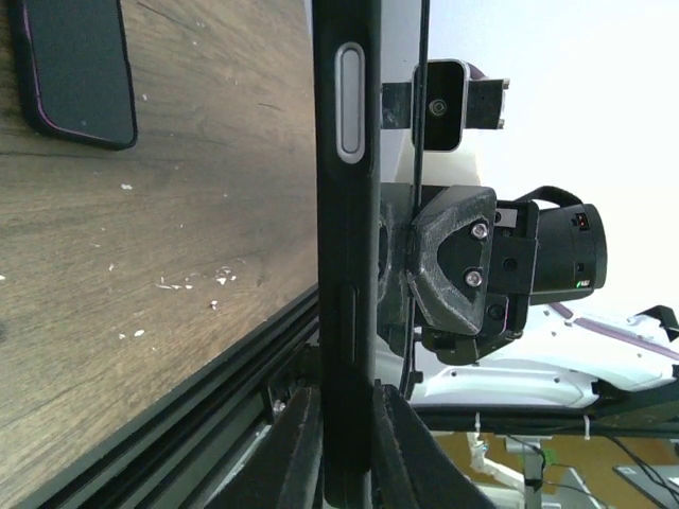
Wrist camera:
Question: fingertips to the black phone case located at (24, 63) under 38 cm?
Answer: Yes

